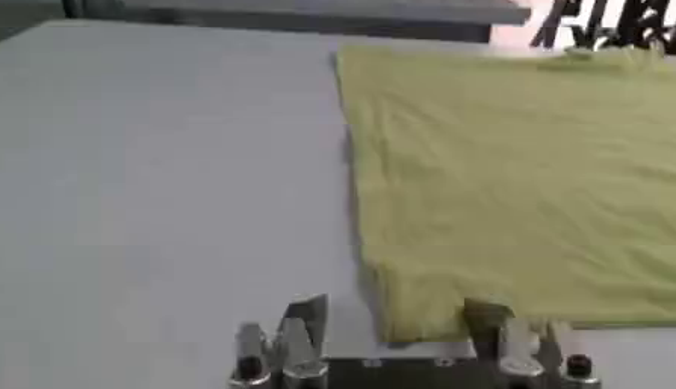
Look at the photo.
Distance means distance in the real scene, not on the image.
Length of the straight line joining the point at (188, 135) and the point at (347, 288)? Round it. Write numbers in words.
nineteen centimetres

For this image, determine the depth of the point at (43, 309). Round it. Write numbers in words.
twenty-three centimetres

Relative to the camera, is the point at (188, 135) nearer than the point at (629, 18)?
yes

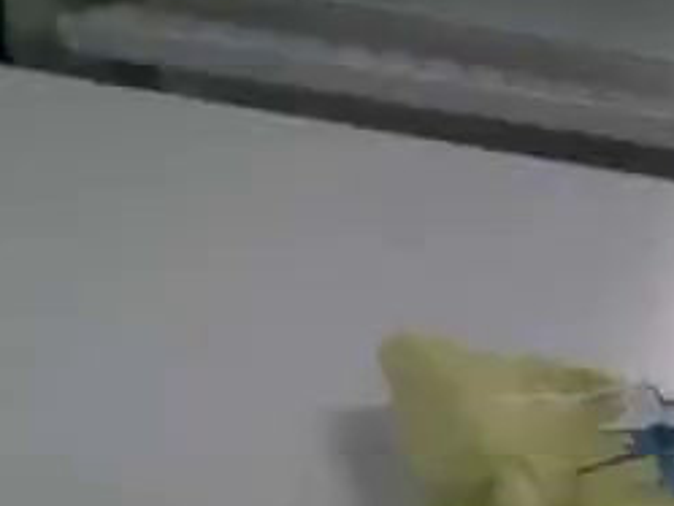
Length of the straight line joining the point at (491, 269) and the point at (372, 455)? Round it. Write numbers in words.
seventeen centimetres

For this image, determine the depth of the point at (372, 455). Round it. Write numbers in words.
twenty-seven centimetres

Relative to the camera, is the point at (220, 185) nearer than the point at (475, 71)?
yes

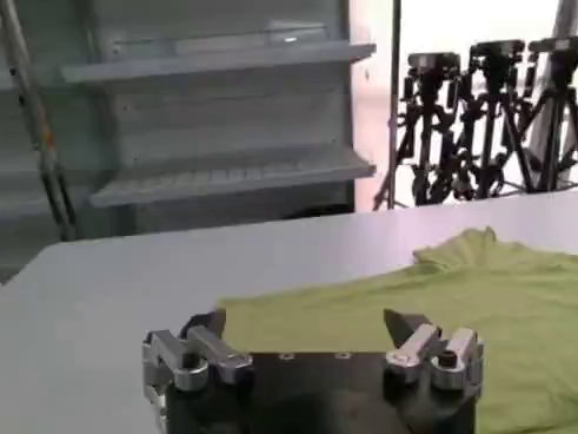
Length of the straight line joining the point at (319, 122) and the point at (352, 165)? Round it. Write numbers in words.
thirty-five centimetres

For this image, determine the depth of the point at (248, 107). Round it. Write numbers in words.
one hundred forty-nine centimetres

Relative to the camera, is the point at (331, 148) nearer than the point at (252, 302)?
no

